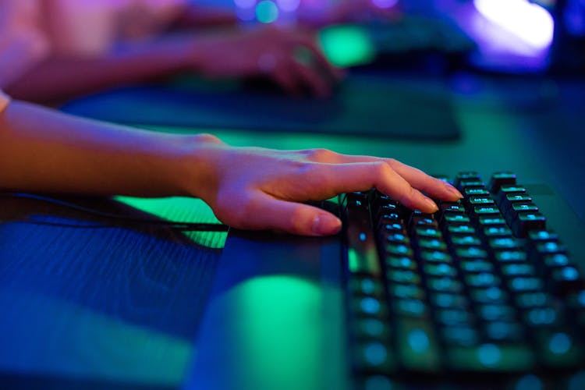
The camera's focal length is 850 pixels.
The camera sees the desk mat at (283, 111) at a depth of 83 cm.
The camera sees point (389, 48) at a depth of 101 cm.
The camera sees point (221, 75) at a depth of 95 cm.
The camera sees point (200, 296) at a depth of 52 cm.
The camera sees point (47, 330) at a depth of 49 cm.
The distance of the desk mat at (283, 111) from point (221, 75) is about 15 cm.
